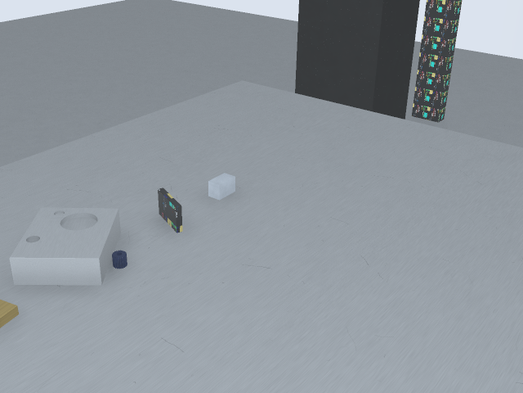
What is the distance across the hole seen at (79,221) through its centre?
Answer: About 5 cm
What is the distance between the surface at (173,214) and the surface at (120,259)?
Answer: About 13 cm
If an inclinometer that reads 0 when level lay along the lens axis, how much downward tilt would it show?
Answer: About 27 degrees
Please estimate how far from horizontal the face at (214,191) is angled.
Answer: About 90 degrees
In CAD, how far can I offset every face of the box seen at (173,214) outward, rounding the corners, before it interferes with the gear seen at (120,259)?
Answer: About 11 cm
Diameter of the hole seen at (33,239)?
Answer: About 2 cm
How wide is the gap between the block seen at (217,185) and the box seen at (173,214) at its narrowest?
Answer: About 9 cm
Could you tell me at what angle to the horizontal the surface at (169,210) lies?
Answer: About 90 degrees
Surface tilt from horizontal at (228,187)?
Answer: About 90 degrees
